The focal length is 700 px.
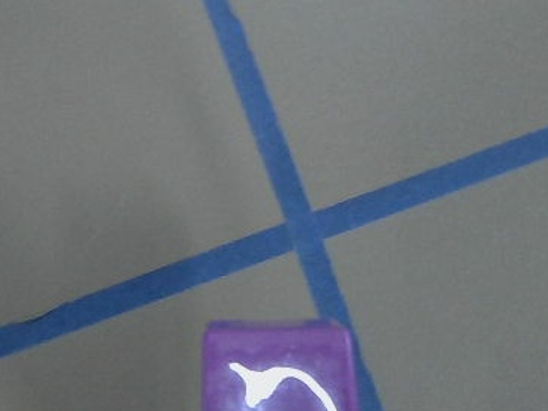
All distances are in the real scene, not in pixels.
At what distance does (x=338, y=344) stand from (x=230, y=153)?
0.315ft

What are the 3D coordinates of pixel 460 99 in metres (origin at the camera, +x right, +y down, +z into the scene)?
(0.062, -0.035, 0.234)

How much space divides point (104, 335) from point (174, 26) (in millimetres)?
105

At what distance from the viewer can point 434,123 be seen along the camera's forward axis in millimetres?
233

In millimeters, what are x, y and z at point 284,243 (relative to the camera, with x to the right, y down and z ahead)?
(3, 12, 228)

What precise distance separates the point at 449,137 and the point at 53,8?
0.458 ft

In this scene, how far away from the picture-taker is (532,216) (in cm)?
23.3

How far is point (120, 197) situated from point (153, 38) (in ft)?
0.180

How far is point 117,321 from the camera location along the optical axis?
22.4 centimetres

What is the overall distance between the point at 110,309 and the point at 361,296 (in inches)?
3.17

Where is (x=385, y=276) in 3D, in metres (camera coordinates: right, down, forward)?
(0.036, 0.023, 0.229)

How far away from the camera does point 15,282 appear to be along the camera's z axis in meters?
0.223

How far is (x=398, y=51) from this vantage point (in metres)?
0.235

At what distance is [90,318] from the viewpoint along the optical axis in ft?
0.733

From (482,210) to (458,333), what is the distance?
0.132ft

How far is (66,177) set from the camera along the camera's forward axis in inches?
8.90

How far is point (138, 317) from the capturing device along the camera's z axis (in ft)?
0.735

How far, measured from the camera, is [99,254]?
0.738ft
